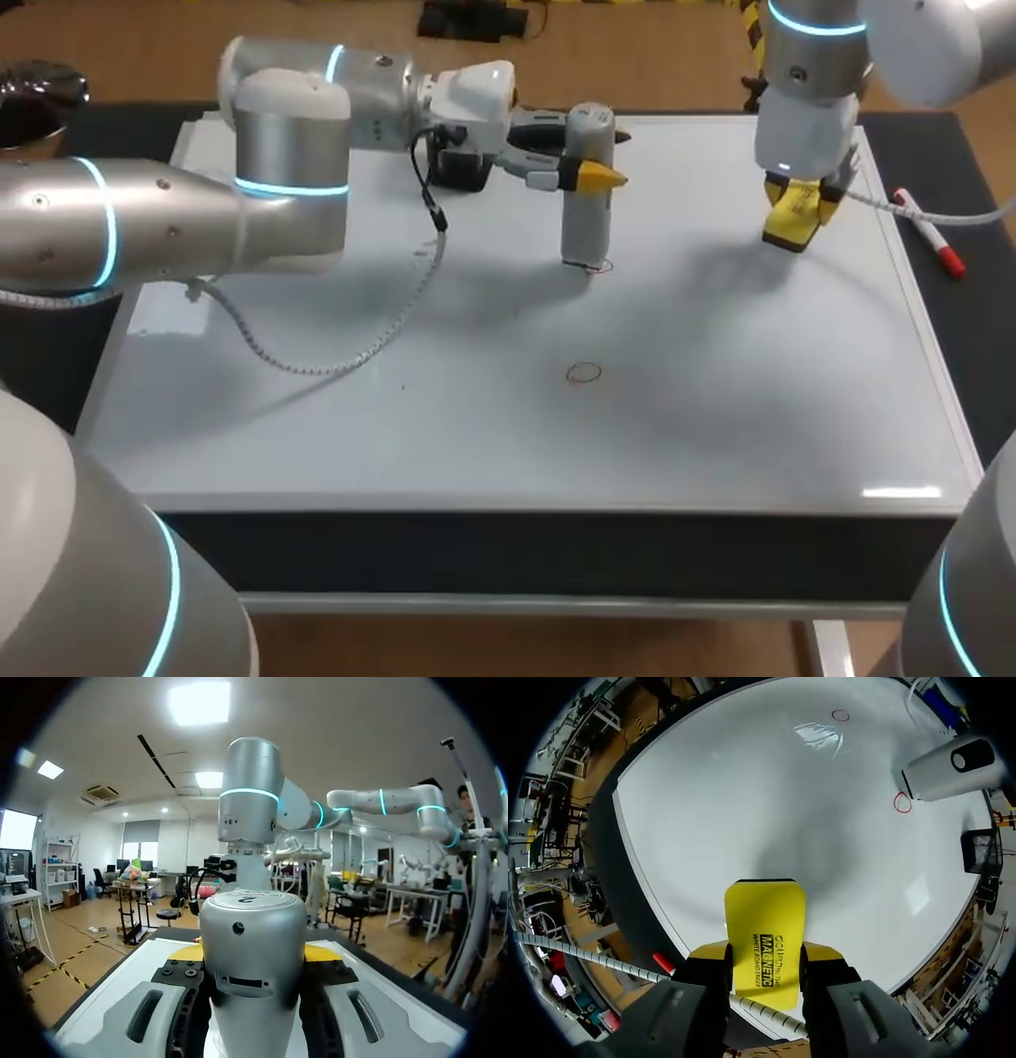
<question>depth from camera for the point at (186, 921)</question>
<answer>about 2.7 m</answer>
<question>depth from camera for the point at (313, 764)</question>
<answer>about 2.1 m</answer>
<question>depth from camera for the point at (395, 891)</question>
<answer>about 2.4 m</answer>
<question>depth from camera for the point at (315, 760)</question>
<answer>about 2.0 m</answer>
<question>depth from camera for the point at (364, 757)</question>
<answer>about 1.6 m</answer>
